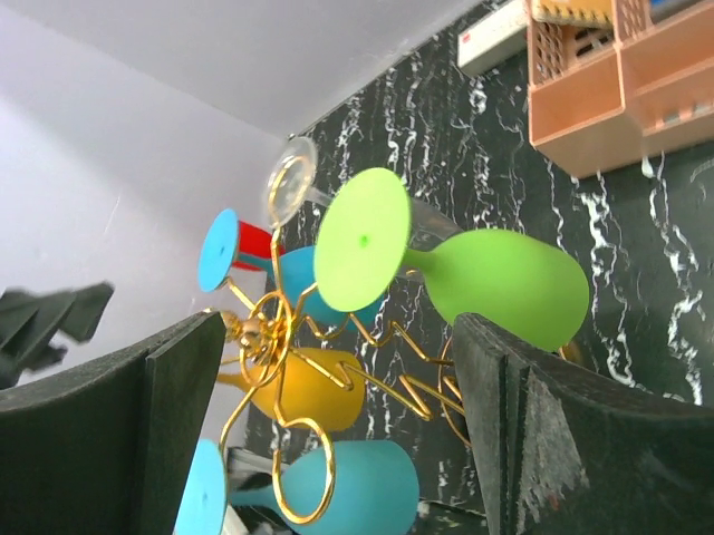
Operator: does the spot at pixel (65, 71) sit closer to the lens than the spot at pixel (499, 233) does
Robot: no
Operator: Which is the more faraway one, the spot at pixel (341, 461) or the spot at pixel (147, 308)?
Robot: spot at pixel (147, 308)
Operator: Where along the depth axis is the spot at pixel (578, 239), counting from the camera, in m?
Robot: 0.449
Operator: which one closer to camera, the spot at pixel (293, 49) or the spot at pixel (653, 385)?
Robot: spot at pixel (653, 385)
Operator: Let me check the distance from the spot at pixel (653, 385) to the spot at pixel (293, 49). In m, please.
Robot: 0.784
